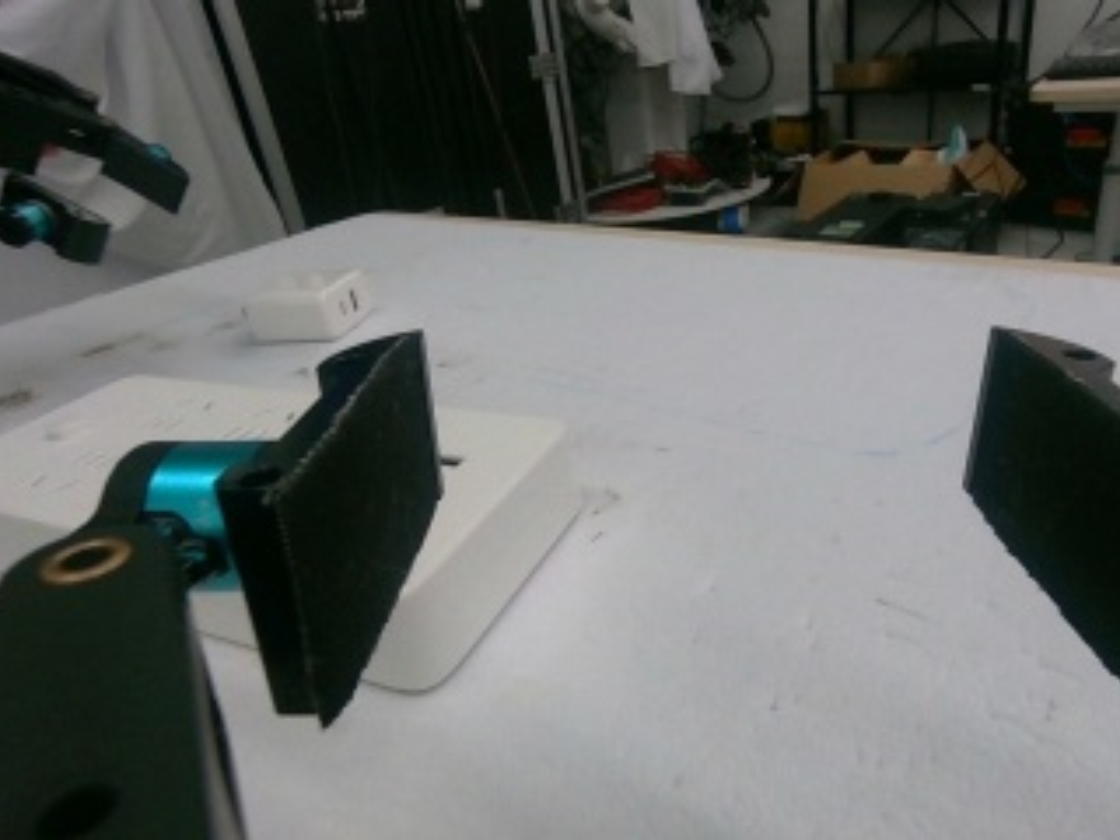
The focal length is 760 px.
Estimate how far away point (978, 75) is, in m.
2.652
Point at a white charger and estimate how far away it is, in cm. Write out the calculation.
Pixel: (313, 306)
Edge pixels: (246, 313), (371, 301)
Size in the image = √((371 - 246)² + (313 - 301)²) = 126 px
True size ≈ 6.6 cm
Distance from the camera = focal length × true size / size in the image = 760 × 6.6 / 126 = 39.8 cm
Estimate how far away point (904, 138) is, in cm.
300.4
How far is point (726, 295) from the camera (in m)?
0.399
